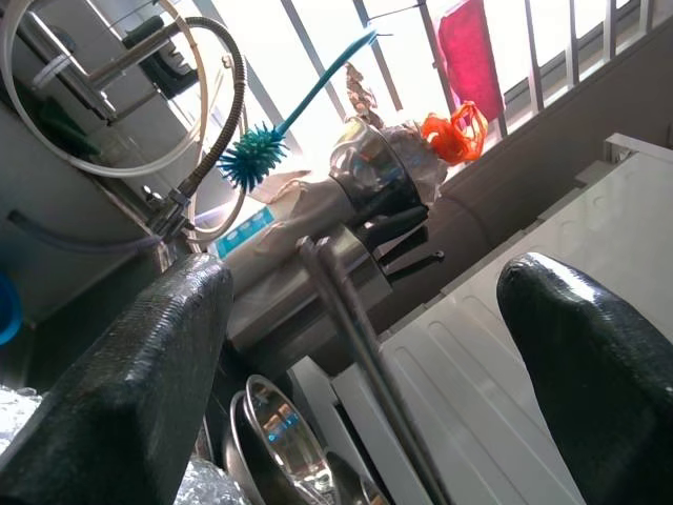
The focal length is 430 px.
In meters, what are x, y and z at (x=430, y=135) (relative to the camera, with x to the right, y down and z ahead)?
(0.137, -0.180, 0.637)

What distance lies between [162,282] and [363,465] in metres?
0.704

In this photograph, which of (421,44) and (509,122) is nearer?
(421,44)

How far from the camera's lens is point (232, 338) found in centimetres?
55.8

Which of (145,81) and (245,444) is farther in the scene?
(145,81)

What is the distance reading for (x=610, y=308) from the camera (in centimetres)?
7.1

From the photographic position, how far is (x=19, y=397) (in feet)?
0.639

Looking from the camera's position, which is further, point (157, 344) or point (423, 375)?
point (423, 375)

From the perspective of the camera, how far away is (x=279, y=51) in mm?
654

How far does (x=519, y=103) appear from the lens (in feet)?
3.016

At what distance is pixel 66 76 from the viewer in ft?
1.595

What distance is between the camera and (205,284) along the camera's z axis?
8.5 cm

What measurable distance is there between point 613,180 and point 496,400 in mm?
502

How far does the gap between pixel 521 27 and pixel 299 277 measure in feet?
2.222

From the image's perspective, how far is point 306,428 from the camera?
0.470 metres

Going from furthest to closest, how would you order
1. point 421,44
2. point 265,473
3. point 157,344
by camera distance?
point 421,44
point 265,473
point 157,344

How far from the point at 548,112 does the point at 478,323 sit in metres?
0.495

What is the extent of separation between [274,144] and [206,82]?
4.98 inches

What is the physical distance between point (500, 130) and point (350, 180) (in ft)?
1.395

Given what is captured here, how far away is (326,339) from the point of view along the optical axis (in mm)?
609

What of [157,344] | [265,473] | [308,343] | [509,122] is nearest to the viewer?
[157,344]

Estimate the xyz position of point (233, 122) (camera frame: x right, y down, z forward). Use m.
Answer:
(-0.124, -0.153, 0.490)

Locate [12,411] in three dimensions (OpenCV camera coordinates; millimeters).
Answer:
(-146, 70, 186)
